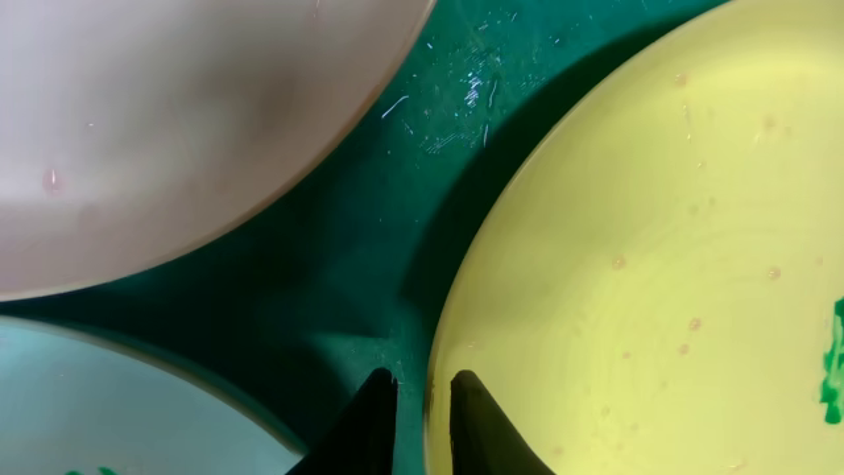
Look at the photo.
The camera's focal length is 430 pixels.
Question: From the camera's view, does the white plate at pixel <172, 120> sit to the right or to the left of the turquoise tray at pixel <369, 264>?
A: right B: left
Answer: B

Question: In the photo, is the turquoise tray at pixel <369, 264> right or left of the yellow-green rimmed plate at pixel <660, 264>?
A: left B: right
Answer: A

Question: To put the light blue plate at pixel <106, 411> where the turquoise tray at pixel <369, 264> is, should it go right or left in the photo?
A: left B: right
Answer: B

Question: From the light blue plate at pixel <106, 411>, which vertical direction in the image leads to the white plate at pixel <172, 120>? Select up or down.
A: down B: up
Answer: B

Question: If the robot picked up the white plate at pixel <172, 120>, which way would it have to carry it in the image to reach the turquoise tray at pixel <369, 264>, down or up?
A: down B: up
Answer: A

